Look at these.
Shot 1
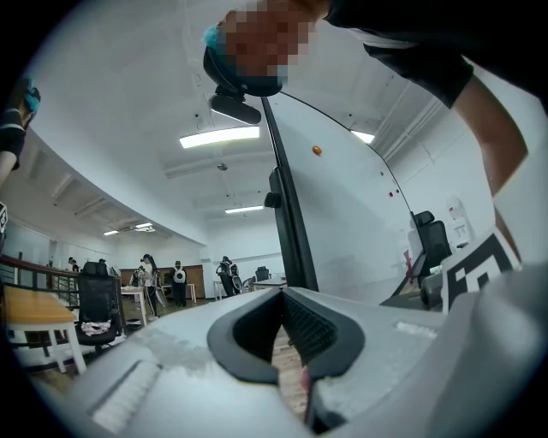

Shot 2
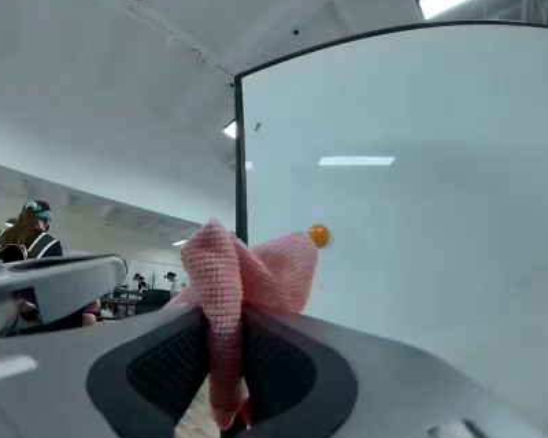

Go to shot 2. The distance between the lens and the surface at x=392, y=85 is 0.36 m.
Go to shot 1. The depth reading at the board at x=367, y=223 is 0.33 m.
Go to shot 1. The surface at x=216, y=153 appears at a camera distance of 2.79 m.
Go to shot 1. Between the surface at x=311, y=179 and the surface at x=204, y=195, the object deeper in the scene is the surface at x=204, y=195.
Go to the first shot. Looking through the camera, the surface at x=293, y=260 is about 0.18 m away.
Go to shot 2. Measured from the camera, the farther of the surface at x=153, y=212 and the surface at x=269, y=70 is the surface at x=153, y=212.
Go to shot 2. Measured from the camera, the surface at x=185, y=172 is 2.99 m away.
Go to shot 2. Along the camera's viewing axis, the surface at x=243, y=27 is 1.78 m out.
